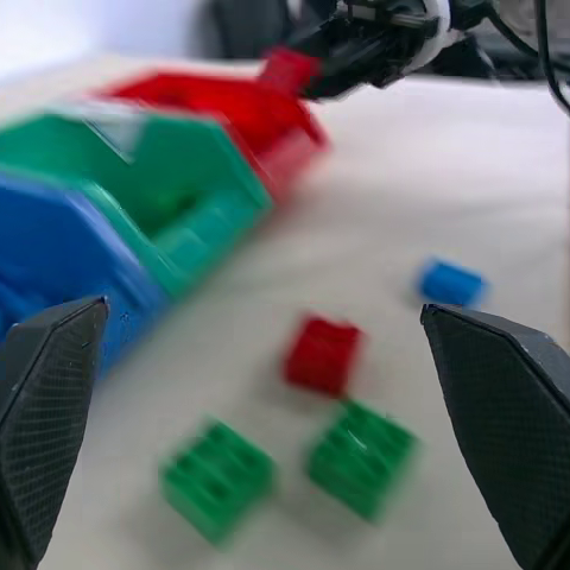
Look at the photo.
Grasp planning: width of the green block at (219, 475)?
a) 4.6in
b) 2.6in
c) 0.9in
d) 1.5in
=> d
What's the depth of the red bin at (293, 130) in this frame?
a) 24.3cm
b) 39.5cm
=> b
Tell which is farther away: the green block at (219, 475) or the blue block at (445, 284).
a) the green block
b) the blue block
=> b
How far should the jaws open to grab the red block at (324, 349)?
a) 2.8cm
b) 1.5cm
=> a
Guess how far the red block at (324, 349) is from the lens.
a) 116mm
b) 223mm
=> b
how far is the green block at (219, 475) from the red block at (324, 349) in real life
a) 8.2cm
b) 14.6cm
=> a
